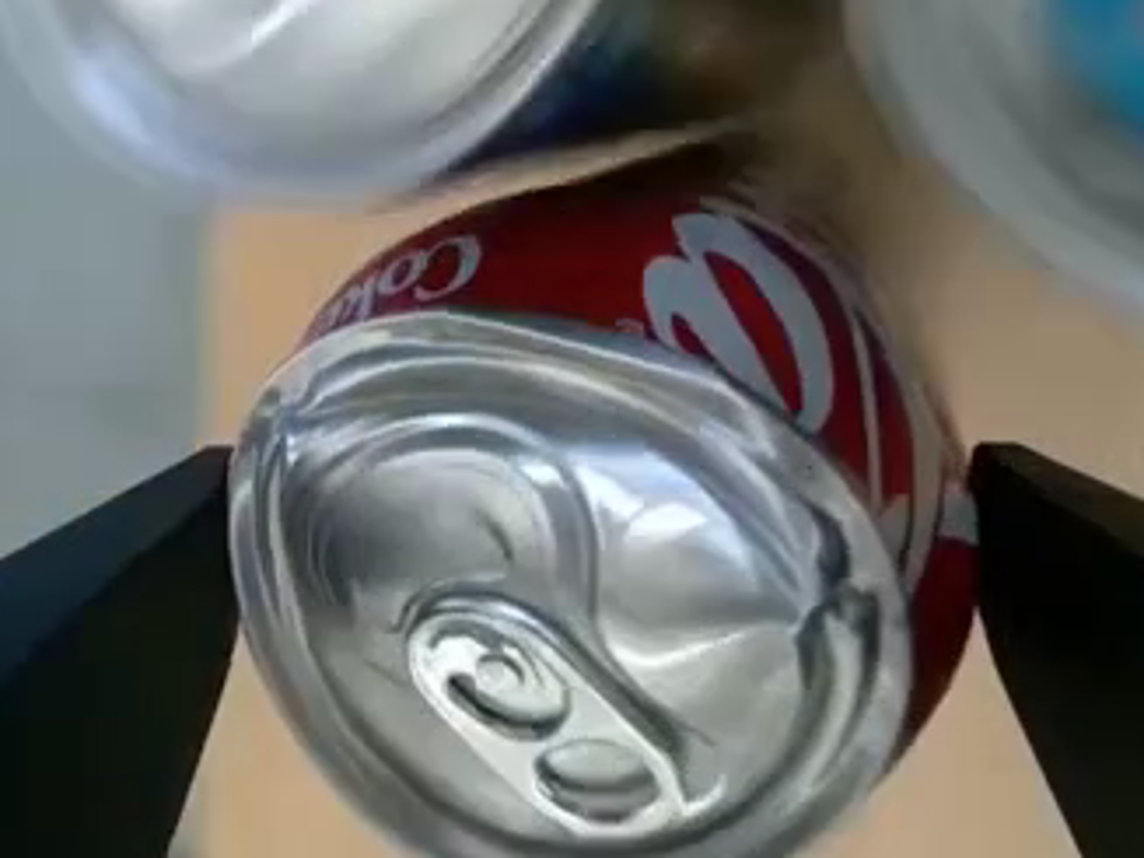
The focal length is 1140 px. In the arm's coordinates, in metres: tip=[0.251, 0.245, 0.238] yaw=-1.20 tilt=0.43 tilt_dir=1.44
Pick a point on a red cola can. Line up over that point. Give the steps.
Red cola can: at (589, 527)
Where the gripper would land: (590, 493)
Gap right in the picture ~ 0.007 m
Gap up in the picture ~ 0.005 m (measured in the arm's xy plane; from this camera angle, the point appears below the landing spot)
Picture right, in the arm's axes = (cos(yaw), sin(yaw)) = (cos(-1.20), sin(-1.20)) = (0.362, -0.932)
Picture up, in the arm's axes = (-sin(yaw), cos(yaw)) = (0.932, 0.362)
Move = gap right * picture right + gap up * picture up = 0.007 * (0.362, -0.932) + 0.005 * (0.932, 0.362) = (0.007, -0.005) m
Target = tip + move = (0.251, 0.245) + (0.007, -0.005) = (0.258, 0.240) m
Distance to move = sqrt(0.007**2 + (-0.005)**2) = 0.009 m
Lined up already (within 0.02 m)? 0.009 < 0.02, so yes
